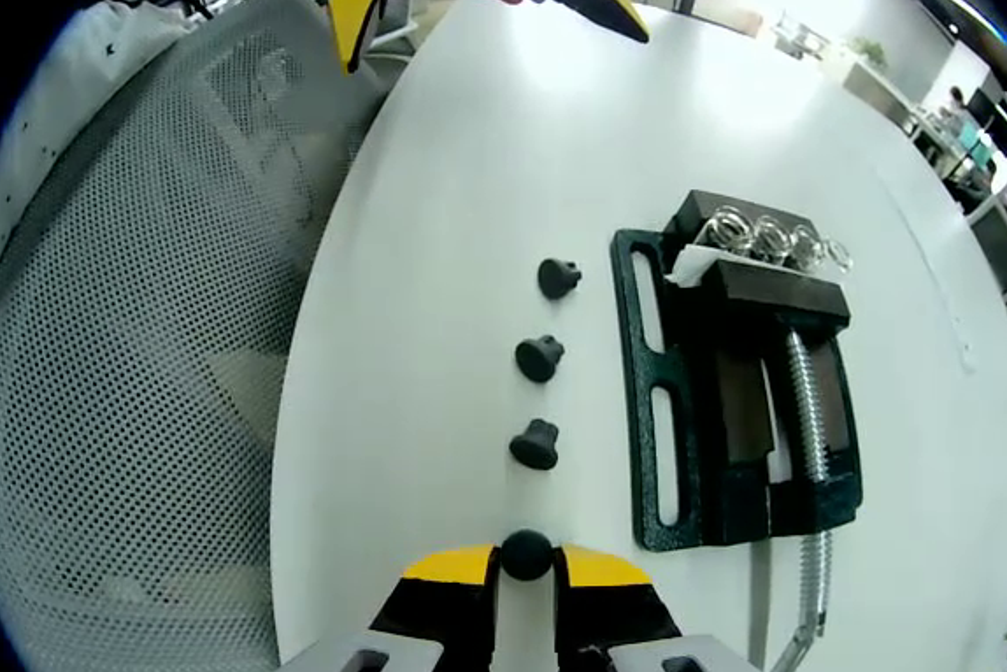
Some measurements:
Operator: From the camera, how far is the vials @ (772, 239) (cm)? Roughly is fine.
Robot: 12 cm
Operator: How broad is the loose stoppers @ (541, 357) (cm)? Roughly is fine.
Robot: 2 cm
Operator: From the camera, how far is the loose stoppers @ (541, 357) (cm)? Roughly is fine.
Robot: 14 cm
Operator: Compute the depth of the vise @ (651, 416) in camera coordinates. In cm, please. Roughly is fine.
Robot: 14 cm
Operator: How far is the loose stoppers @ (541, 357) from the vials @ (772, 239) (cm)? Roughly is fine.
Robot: 11 cm
